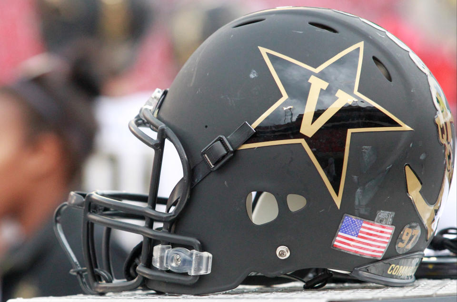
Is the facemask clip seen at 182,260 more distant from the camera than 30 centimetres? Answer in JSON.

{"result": true}

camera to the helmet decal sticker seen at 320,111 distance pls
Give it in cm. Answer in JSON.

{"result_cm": 70.9}

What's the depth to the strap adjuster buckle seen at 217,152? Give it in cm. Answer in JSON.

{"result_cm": 72.1}

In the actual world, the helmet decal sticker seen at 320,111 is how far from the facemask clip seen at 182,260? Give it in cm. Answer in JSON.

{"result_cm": 19.3}

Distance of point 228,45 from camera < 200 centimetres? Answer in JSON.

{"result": true}

